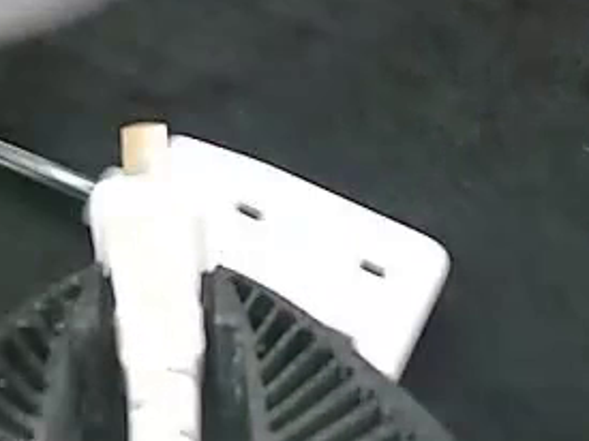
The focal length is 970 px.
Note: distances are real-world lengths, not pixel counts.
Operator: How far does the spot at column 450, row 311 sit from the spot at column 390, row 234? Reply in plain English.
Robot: In the real scene, the spot at column 390, row 234 and the spot at column 450, row 311 are separated by 25 mm, point to point.
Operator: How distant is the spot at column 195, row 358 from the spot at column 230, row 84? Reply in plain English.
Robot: Measured point to point, the spot at column 230, row 84 and the spot at column 195, row 358 are 70 mm apart.
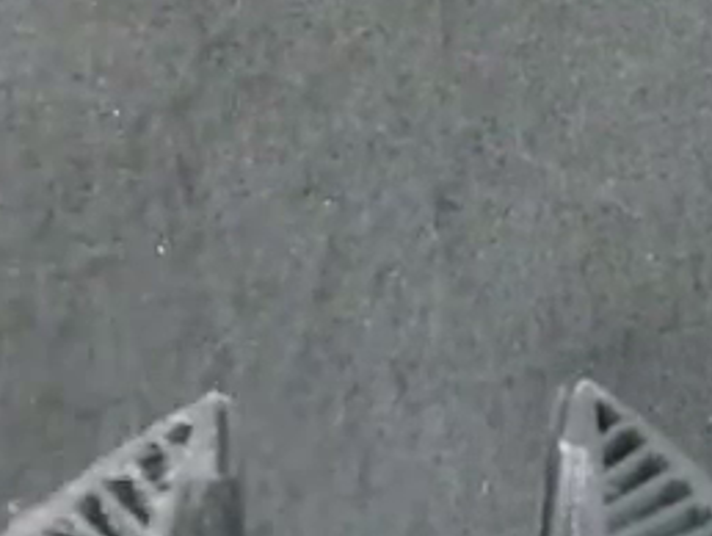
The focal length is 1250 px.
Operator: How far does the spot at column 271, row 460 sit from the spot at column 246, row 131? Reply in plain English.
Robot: In the real scene, the spot at column 246, row 131 and the spot at column 271, row 460 are separated by 51 mm, point to point.
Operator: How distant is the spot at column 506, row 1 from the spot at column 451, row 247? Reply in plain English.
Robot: Measured point to point, the spot at column 451, row 247 and the spot at column 506, row 1 are 40 mm apart.
